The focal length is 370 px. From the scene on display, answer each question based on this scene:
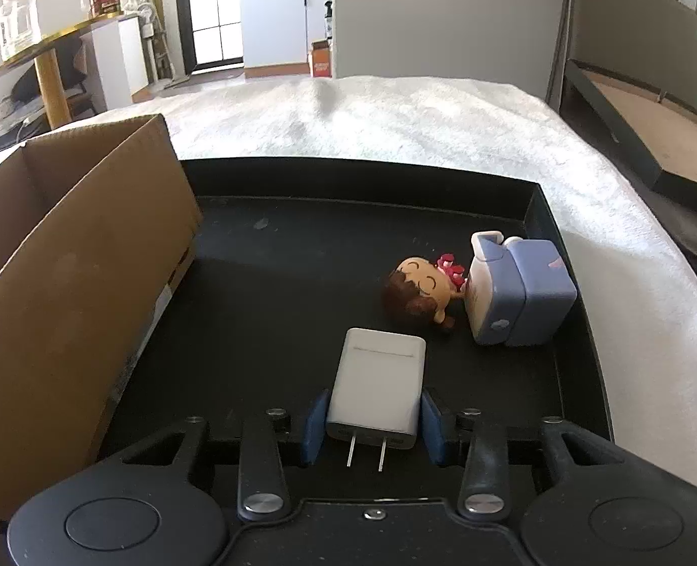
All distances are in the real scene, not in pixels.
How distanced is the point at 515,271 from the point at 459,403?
6.4cm

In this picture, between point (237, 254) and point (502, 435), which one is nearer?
point (502, 435)

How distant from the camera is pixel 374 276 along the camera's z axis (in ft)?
0.686

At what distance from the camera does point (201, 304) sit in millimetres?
198

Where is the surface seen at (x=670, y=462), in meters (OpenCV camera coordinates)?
(0.153, 0.084, 0.113)

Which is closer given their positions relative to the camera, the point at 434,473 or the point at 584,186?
the point at 434,473

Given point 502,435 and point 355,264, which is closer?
point 502,435

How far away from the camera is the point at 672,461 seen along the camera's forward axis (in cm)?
11.3

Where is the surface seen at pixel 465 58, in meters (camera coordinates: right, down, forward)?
(0.447, -0.910, 1.252)

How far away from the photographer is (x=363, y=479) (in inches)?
5.13

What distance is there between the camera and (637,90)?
488 millimetres

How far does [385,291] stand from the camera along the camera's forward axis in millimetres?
181

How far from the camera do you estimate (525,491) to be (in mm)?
111

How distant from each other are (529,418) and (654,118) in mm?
644

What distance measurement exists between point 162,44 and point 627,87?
3.259 meters

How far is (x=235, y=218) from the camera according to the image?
253 millimetres

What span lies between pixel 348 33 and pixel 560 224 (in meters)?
1.349

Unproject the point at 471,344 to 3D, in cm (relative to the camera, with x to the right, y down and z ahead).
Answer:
(6.0, 3.0, 17.4)

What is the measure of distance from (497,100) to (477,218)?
324mm

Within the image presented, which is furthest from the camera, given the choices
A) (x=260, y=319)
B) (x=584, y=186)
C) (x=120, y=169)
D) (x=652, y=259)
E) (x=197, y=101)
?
(x=197, y=101)

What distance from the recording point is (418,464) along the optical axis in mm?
134

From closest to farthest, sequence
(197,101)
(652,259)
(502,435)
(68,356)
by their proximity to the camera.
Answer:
(502,435), (68,356), (652,259), (197,101)

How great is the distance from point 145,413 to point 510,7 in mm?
1622
